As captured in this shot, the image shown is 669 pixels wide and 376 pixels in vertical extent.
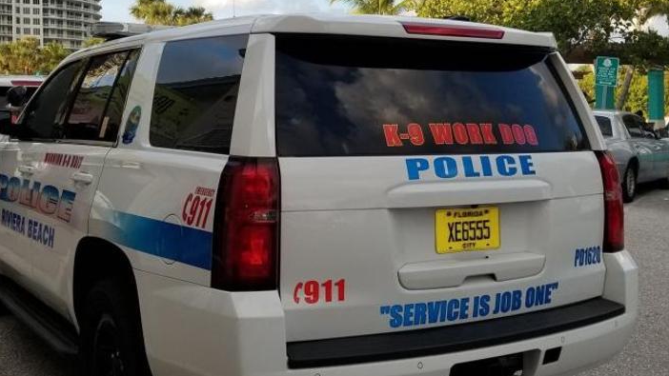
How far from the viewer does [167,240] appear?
283 centimetres

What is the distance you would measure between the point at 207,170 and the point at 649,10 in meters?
32.1

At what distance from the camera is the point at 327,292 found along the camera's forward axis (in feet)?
8.87

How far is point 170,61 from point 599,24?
23.9 metres

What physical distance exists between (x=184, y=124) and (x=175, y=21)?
4343 centimetres

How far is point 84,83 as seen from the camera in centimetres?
418

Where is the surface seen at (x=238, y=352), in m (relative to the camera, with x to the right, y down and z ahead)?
(-0.30, 0.52, 2.54)

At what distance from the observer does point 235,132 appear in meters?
2.71

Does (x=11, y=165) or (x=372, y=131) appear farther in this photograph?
(x=11, y=165)

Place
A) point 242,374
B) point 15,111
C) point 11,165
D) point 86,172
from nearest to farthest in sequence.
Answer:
point 242,374
point 86,172
point 11,165
point 15,111

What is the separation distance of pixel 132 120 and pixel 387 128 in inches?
46.0

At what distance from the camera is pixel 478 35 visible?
315 cm

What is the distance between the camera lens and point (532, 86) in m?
3.39

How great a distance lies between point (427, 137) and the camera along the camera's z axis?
298cm

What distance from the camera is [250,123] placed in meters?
2.69

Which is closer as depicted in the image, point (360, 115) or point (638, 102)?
point (360, 115)

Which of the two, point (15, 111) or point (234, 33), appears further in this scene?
point (15, 111)

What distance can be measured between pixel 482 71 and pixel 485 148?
339 millimetres

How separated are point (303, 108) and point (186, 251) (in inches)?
25.2

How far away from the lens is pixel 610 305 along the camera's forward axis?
135 inches

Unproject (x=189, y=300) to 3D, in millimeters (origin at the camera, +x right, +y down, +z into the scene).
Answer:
(-492, 381, 2699)

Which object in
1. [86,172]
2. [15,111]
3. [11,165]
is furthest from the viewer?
[15,111]

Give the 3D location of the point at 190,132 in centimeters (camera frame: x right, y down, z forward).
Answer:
(-54, -21, 301)
